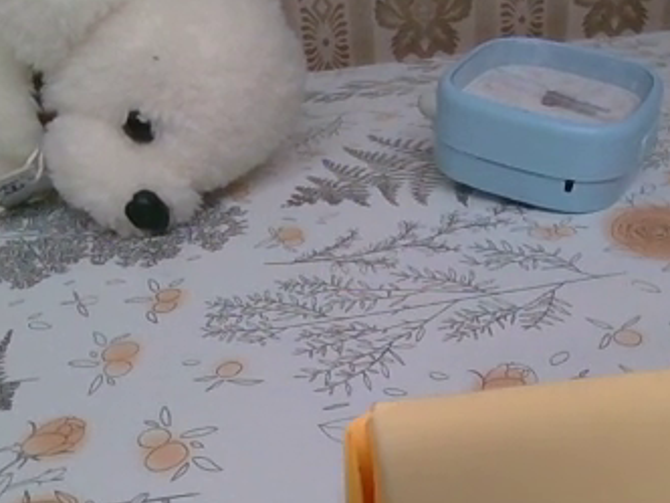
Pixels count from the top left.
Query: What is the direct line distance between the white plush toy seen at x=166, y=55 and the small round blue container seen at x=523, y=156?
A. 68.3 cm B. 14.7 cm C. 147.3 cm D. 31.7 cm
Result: B.
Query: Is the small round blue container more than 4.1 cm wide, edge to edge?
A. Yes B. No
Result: A.
